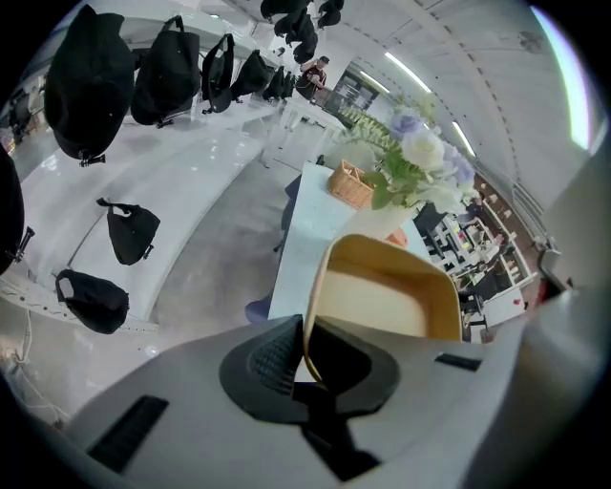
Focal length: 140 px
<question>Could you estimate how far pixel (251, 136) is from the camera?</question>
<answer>about 160.3 centimeters</answer>
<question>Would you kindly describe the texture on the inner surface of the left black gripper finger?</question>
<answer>Fine ridged or grid-like texture</answer>
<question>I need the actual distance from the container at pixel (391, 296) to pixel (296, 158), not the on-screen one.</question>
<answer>about 229.3 centimeters</answer>
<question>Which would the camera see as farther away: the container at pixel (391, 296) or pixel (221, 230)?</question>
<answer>pixel (221, 230)</answer>
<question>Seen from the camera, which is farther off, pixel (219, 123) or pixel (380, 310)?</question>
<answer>pixel (219, 123)</answer>
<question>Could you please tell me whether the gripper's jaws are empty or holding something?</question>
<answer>Holding something</answer>
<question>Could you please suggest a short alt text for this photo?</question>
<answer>Gripper with tan tray near flowers on a table</answer>
